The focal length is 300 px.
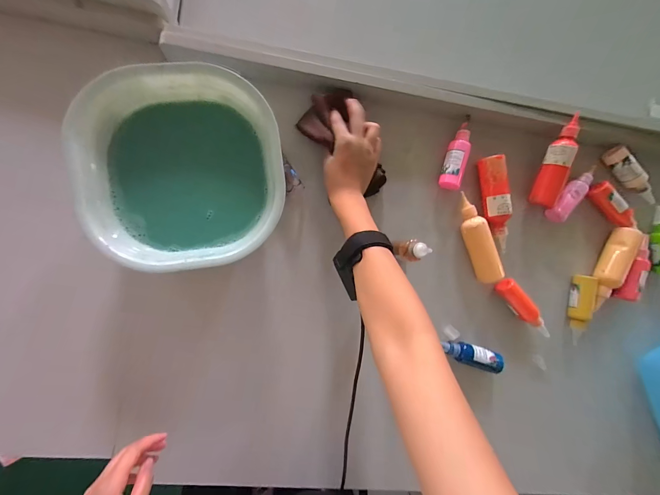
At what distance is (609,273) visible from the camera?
0.480 meters

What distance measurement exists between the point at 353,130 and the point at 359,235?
15.8 centimetres

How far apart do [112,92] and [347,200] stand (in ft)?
1.010

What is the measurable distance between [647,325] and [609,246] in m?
0.175

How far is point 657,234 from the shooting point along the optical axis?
1.639 feet

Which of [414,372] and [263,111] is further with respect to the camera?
[263,111]

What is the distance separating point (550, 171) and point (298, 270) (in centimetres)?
41.9

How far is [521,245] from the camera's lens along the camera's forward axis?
0.499m

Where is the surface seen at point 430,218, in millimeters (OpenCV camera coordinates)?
(159, -46, 473)

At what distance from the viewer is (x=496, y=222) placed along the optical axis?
493mm

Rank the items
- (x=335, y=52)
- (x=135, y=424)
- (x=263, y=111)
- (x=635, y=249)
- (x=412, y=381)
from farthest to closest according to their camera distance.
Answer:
(x=335, y=52)
(x=635, y=249)
(x=135, y=424)
(x=263, y=111)
(x=412, y=381)

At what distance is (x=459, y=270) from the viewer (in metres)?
0.472

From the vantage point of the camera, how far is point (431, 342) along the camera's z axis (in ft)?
0.855

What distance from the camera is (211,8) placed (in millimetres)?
532

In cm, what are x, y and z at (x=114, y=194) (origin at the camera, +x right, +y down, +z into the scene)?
(-27.2, -6.7, 37.7)

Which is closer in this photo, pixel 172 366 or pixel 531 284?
pixel 172 366

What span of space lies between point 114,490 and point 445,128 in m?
0.596

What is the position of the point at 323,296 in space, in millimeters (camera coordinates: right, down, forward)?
(-11, 78, 472)

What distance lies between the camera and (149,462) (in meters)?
0.333

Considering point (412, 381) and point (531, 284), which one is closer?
point (412, 381)

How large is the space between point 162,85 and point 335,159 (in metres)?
0.231

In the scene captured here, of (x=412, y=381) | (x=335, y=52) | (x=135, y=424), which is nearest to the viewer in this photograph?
(x=412, y=381)

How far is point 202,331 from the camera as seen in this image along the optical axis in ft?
1.492
